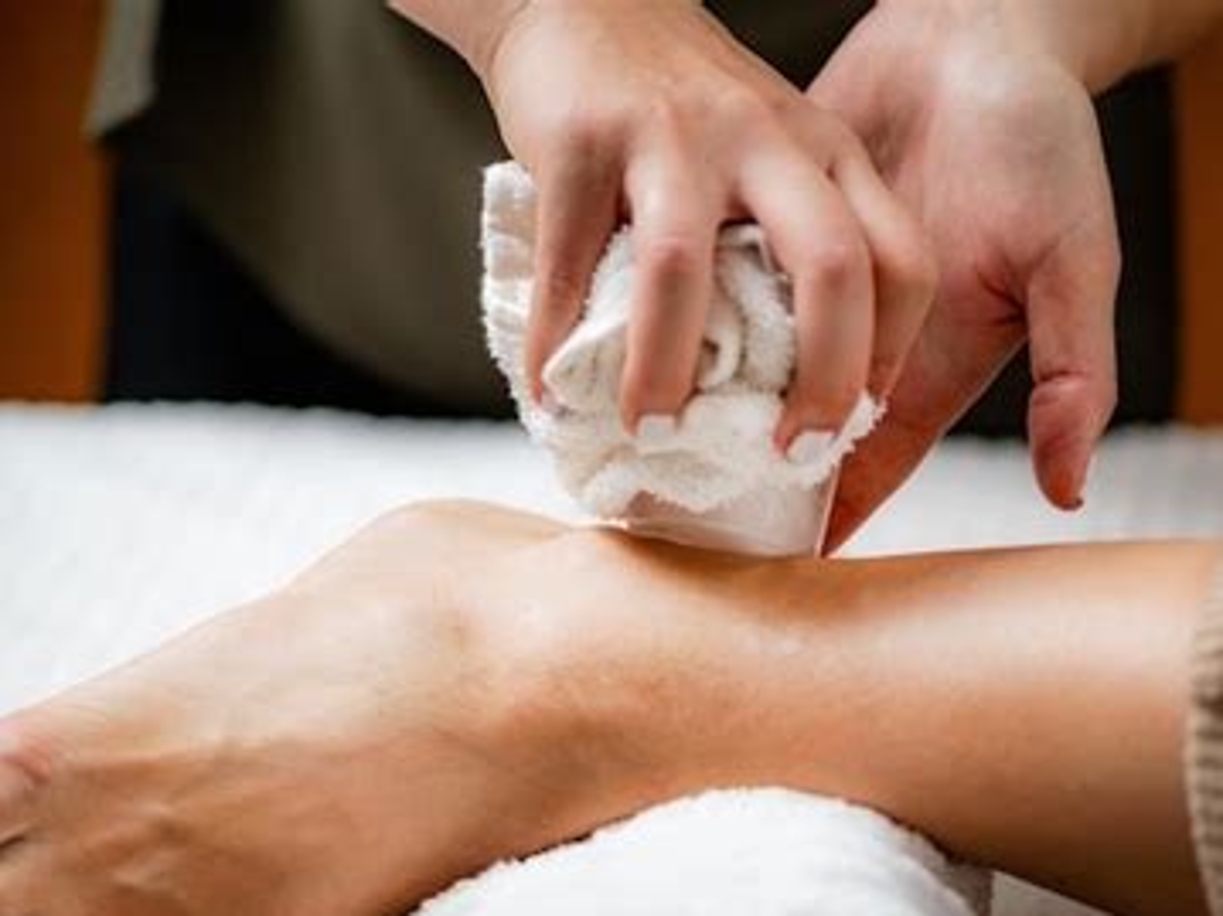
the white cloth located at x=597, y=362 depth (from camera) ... 30 in
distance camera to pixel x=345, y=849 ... 32 in
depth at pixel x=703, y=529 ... 33 in
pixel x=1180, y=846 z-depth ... 29 in
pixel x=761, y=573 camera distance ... 33 in
